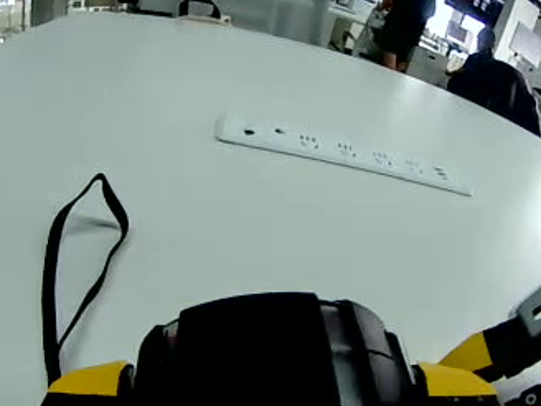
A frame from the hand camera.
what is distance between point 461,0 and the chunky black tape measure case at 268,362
375.0cm
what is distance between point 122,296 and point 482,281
25.6cm
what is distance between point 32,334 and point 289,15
94.2cm
